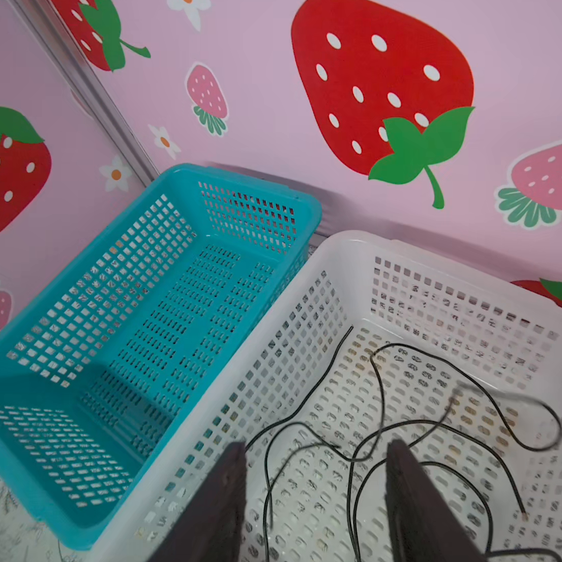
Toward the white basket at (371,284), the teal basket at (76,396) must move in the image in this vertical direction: up.
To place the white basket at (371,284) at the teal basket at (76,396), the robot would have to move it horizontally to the left in the image.
